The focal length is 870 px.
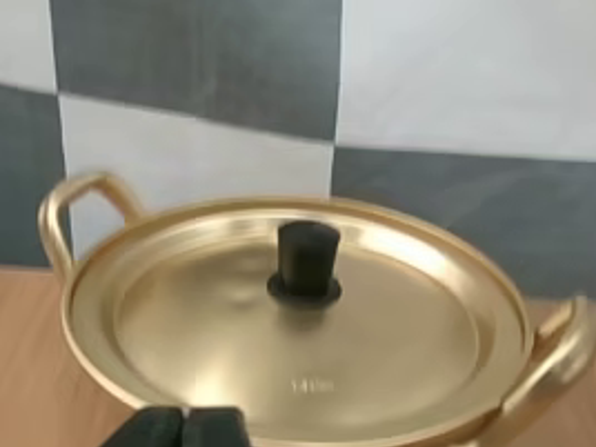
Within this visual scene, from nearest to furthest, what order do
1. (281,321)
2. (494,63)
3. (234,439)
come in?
(234,439) → (281,321) → (494,63)

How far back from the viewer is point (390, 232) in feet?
1.146

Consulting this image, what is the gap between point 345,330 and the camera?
29.2 centimetres

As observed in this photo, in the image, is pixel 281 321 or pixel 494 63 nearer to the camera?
pixel 281 321

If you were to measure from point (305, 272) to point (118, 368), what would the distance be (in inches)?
2.95

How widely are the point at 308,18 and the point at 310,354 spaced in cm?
22.0

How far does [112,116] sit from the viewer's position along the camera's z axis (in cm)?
48.1

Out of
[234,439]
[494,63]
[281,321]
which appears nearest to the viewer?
[234,439]

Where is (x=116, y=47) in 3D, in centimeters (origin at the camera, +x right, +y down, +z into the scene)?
(-9.8, -9.4, 46.3)

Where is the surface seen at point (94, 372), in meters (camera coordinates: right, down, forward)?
(-0.063, 0.046, 0.267)

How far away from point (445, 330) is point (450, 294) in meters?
0.022

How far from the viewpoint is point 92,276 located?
31.7cm

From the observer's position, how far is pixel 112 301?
0.309 m

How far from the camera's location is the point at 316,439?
9.73 inches

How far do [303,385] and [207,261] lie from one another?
0.084 metres

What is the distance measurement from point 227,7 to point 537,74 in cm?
16.4

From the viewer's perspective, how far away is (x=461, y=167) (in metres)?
0.463

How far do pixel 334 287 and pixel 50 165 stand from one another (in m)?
0.254

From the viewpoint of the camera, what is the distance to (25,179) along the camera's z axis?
20.22 inches

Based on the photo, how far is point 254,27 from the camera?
446 millimetres

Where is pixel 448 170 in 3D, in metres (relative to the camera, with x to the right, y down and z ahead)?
(0.080, -0.028, 0.463)
